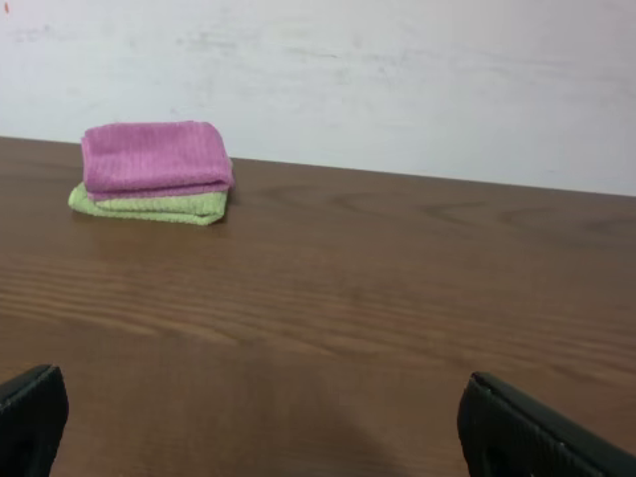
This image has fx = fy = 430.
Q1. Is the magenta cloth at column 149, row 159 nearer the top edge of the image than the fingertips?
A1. yes

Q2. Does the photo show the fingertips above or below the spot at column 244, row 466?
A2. above

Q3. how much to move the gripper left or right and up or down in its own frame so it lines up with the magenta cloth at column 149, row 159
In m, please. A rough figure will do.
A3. 0.12 m left, then 0.06 m down

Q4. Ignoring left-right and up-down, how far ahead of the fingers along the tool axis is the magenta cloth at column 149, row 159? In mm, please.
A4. 386 mm

